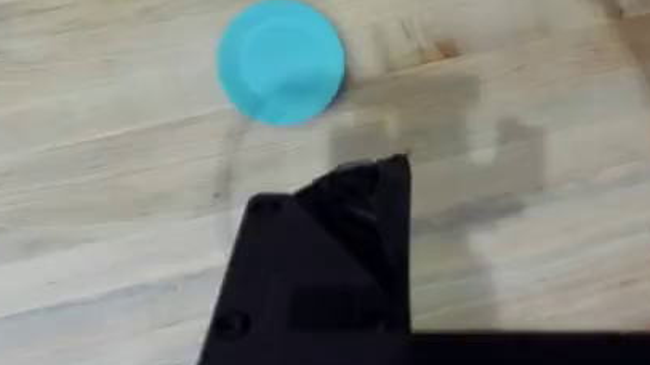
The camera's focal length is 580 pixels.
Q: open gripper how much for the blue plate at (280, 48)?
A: ~114 mm
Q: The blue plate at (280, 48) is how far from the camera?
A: ~538 mm
